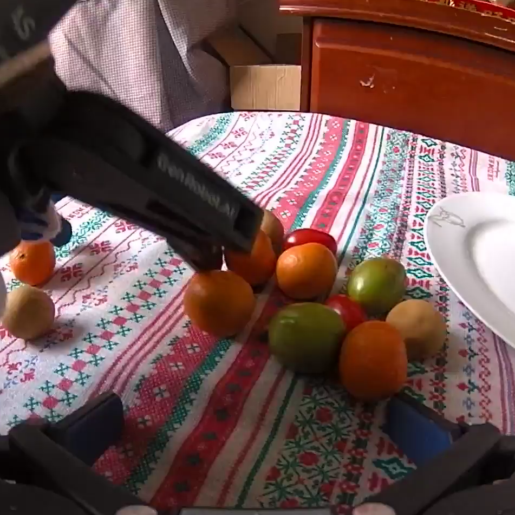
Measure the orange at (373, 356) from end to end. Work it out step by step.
Real span ≈ 3.1 cm
Edges: (373, 320), (373, 400)
Span in the image = 400 − 320 = 80 px
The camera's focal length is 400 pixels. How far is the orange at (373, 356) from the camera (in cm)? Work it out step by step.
Distance from the camera = focal length × real span ÷ span in the image = 400 × 3.1 ÷ 80 = 15.5 cm
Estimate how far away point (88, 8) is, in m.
0.42
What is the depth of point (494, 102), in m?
0.31
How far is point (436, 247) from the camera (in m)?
0.22
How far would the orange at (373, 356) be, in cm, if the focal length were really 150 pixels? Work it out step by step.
Distance from the camera = focal length × real span ÷ span in the image = 150 × 3.1 ÷ 80 = 5.8 cm
